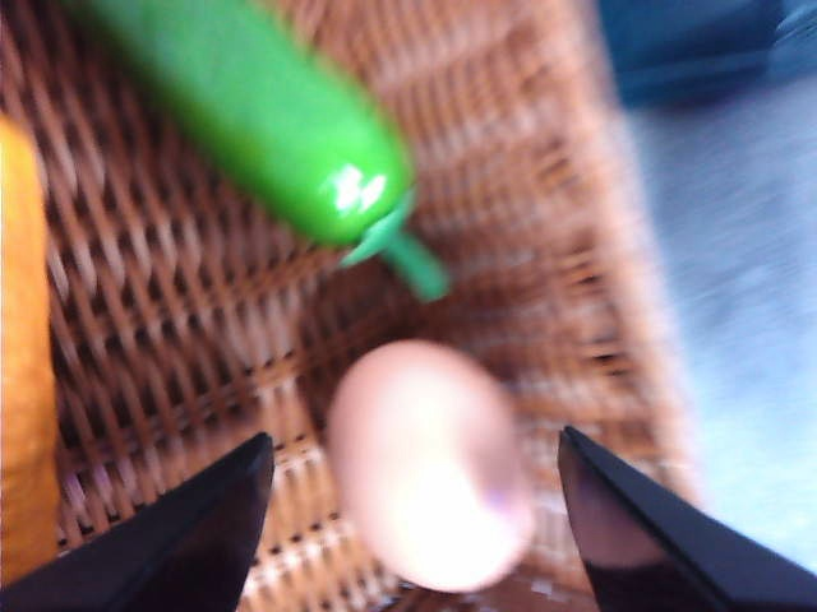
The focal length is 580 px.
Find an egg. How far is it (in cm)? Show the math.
Location: (433, 463)
Opposite edges: (337, 488), (523, 446)
Apparent span = √((523 - 337)² + (488 - 446)²) = 191 px
True span ≈ 4.1 cm
Distance = focal length × true span / apparent span = 580 × 4.1 / 191 = 12.5 cm
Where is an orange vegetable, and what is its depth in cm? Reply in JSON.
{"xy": [23, 384], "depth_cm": 8.5}
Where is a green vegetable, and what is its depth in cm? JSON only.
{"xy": [262, 121], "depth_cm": 10.7}
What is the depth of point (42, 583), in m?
0.071
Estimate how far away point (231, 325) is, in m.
0.136
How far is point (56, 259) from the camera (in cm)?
11.9
